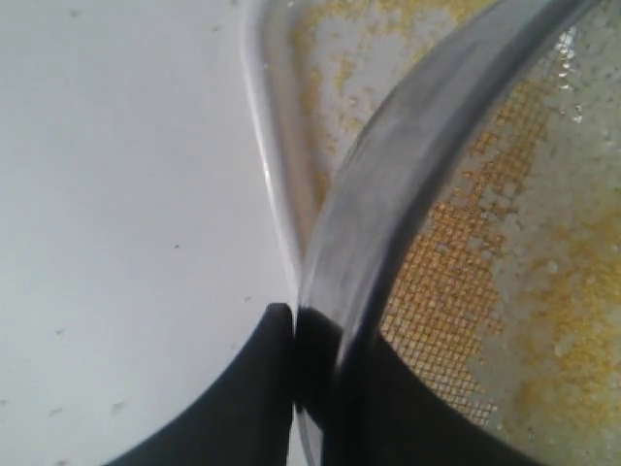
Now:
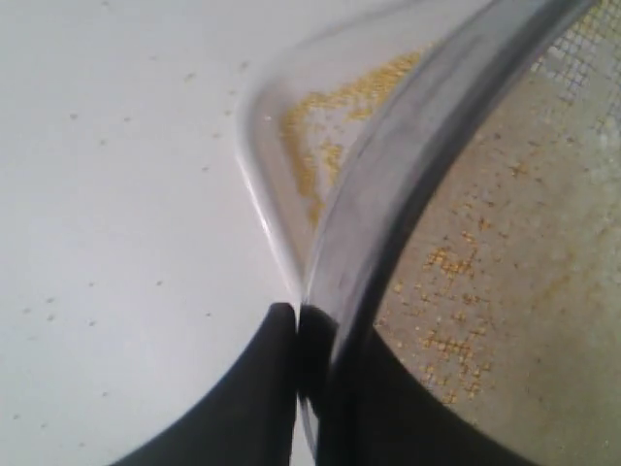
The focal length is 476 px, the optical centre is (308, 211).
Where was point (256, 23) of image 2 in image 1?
out of view
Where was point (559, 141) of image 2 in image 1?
[599, 73]
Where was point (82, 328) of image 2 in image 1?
[22, 267]
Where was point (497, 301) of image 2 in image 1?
[524, 235]
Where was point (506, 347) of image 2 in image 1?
[525, 283]
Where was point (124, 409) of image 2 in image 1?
[66, 365]
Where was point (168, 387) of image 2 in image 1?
[121, 341]
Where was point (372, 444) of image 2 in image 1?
on the gripper
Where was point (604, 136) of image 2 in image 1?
out of view
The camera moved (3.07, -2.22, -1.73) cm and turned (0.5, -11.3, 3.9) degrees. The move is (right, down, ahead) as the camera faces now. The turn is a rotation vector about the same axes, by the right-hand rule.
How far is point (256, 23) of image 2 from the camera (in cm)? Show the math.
In image 1: out of view, so can't triangulate
Depth ≈ 18.6 cm
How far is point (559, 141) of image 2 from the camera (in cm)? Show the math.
In image 1: (599, 73)
Lens distortion: small
Without the rotation = (599, 73) rotated by (-0.5, 11.3, -3.9) degrees = (734, 30)
Parallax in x = 734 - 559 = 175 px
Pixels from centre = 734 - 308 = 426 px
Depth = (focal length * move right - pixels from centre * move ahead) / parallax = (476 * 3.07 - 426 * (-1.73)) / 175 = (1461.32 - (-736.98)) / 175 = 2198.3 / 175 = 12.6 cm
